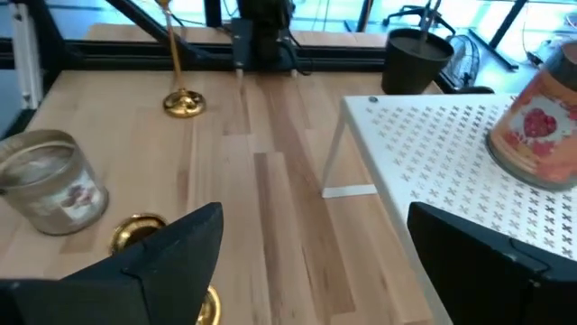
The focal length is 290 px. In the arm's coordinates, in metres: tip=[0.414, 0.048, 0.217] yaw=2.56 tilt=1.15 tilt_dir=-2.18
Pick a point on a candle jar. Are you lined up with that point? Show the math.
Candle jar: at (532, 141)
Spot straight below the gripper: below the image
Gap right in the image: about 0.170 m
Gap up in the image: about 0.101 m
Image right, in the arm's axes = (cos(yaw), sin(yaw)) = (cos(2.56), sin(2.56)) = (-0.836, 0.549)
Image up, in the arm's axes = (-sin(yaw), cos(yaw)) = (-0.549, -0.836)
Move = gap right * image right + gap up * image up = 0.170 * (-0.836, 0.549) + 0.101 * (-0.549, -0.836) = (-0.198, 0.009) m
Goal = tip + move = (0.414, 0.048) + (-0.198, 0.009) = (0.216, 0.057) m
Distance to move = sqrt((-0.198)^2 + 0.009^2) = 0.198 m
Lined up (within 0.02 m)? 0.198 >= 0.02, so no
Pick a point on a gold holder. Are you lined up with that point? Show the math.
Gold holder: at (142, 224)
Spot straight below the gripper: below the image
Gap right in the image: about -0.096 m
Gap up in the image: about 0.030 m
Image right, in the arm's axes = (cos(yaw), sin(yaw)) = (cos(2.56), sin(2.56)) = (-0.836, 0.549)
Image up, in the arm's axes = (-sin(yaw), cos(yaw)) = (-0.549, -0.836)
Move = gap right * image right + gap up * image up = -0.096 * (-0.836, 0.549) + 0.030 * (-0.549, -0.836) = (0.064, -0.078) m
Goal = tip + move = (0.414, 0.048) + (0.064, -0.078) = (0.478, -0.030) m
Distance to move = sqrt(0.064^2 + (-0.078)^2) = 0.101 m
Lined up (within 0.02 m)? 0.101 >= 0.02, so no
